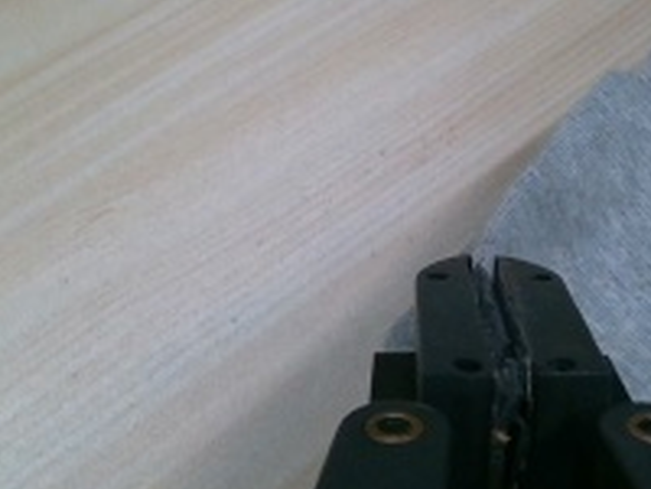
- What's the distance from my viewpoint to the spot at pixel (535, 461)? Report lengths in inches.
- About 3in.
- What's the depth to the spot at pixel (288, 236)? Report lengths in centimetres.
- About 16cm.
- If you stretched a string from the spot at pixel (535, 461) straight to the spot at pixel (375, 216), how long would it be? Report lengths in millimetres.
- About 99mm.
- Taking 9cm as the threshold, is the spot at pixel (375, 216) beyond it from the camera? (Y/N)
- Y.
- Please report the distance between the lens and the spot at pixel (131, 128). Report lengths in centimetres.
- About 18cm.
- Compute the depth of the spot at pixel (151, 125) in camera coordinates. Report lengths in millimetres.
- About 179mm.
